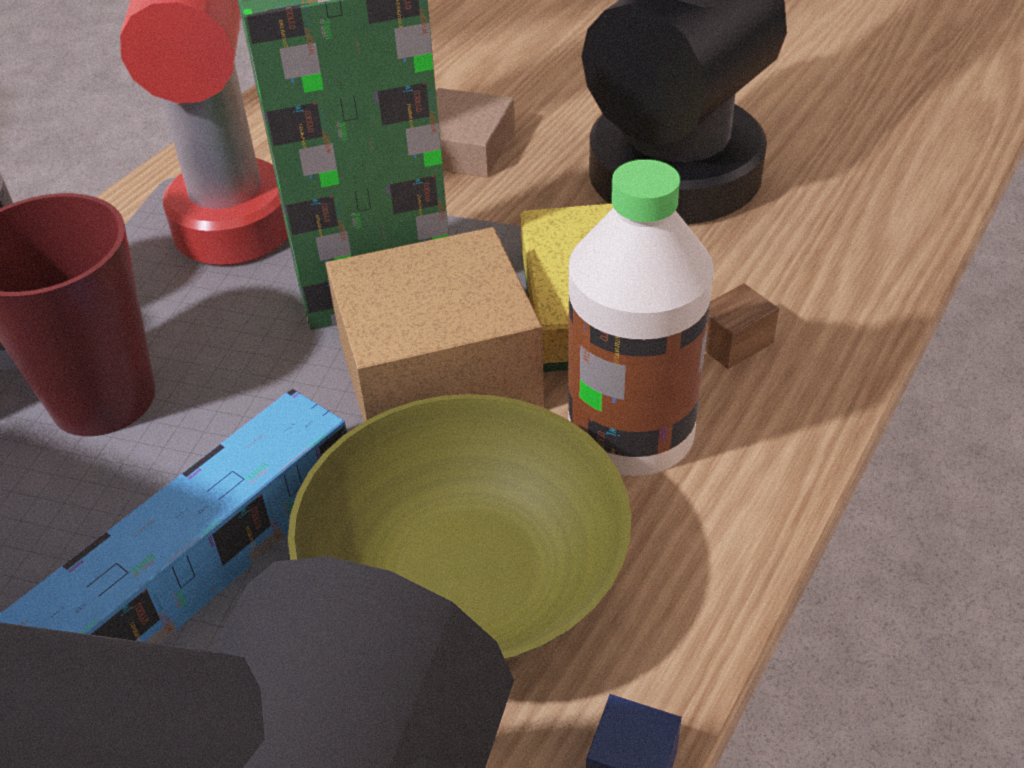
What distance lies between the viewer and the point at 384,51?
584mm

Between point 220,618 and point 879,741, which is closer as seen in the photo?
point 220,618

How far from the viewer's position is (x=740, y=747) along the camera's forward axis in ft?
4.415

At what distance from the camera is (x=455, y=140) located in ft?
2.595

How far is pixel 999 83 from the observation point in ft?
2.857

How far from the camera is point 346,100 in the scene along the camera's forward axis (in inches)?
23.47

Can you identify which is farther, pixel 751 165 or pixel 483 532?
pixel 751 165

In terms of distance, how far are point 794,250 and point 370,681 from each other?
1.594ft

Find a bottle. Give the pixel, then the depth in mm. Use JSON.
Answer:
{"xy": [639, 323], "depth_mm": 529}

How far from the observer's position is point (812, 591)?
1.497m

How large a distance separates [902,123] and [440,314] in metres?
0.427

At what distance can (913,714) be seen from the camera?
4.489 feet

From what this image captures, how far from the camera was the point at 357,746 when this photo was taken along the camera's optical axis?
1.076ft

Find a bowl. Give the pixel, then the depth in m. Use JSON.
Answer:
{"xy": [474, 511], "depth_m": 0.584}

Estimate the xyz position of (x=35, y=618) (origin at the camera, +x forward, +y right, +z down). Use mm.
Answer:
(499, -208, 102)

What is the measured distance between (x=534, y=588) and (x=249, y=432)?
0.534ft

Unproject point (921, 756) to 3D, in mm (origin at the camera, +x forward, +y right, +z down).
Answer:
(1330, 476, 433)

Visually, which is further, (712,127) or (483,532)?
(712,127)

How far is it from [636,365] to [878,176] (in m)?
0.338
